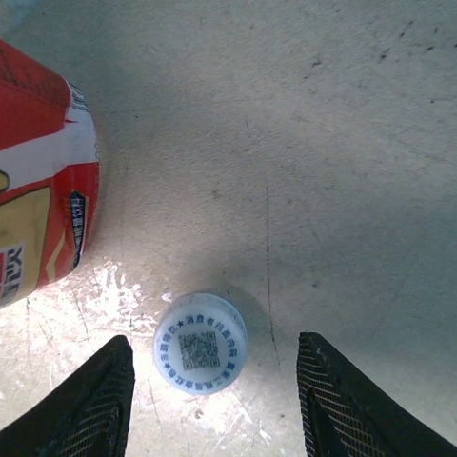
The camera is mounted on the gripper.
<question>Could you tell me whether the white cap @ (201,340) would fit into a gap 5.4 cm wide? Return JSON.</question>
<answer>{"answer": true}</answer>
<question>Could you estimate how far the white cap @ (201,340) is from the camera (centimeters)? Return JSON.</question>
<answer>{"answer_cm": 10.7}</answer>
